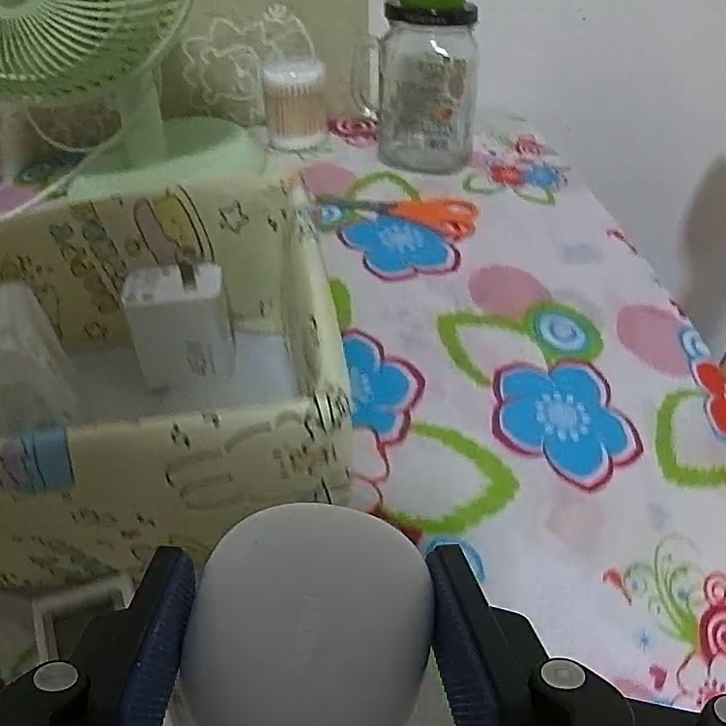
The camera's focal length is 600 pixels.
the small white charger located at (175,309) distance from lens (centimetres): 26
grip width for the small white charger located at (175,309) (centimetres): 5
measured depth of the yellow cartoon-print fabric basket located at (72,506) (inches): 7
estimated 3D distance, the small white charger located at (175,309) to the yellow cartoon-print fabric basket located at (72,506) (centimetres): 11
